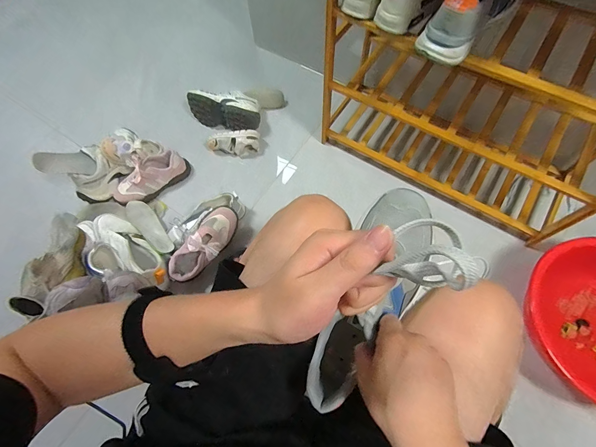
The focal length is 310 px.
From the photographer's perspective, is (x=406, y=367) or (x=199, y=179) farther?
(x=199, y=179)

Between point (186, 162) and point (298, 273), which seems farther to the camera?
point (186, 162)

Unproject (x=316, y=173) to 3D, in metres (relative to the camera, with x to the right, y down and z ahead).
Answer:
(0.059, -0.158, 0.975)

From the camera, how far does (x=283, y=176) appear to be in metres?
1.004

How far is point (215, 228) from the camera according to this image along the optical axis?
825mm

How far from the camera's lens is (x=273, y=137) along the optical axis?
1.054 metres

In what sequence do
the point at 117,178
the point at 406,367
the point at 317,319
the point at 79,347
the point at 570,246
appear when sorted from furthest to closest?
the point at 117,178 > the point at 570,246 > the point at 406,367 > the point at 79,347 > the point at 317,319

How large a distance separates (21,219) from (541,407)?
1973 millimetres

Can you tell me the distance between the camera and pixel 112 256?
0.828 meters

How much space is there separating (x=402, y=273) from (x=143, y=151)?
3.268 ft

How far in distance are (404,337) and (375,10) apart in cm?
61.2

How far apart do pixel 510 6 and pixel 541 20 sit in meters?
0.064

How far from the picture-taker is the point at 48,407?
0.286 metres

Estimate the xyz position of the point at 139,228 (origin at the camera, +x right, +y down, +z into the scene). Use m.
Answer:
(-0.448, 0.014, 0.871)

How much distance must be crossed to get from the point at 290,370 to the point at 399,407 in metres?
0.171

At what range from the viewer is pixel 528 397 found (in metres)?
0.771

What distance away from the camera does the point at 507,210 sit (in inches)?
36.49

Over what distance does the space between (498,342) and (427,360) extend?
0.124 meters

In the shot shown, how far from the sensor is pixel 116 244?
84.9cm

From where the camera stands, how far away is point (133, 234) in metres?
0.844

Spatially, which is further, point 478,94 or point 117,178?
point 117,178

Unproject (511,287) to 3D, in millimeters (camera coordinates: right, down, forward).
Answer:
(600, 181, 867)

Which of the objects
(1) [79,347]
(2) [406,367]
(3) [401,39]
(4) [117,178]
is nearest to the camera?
(1) [79,347]
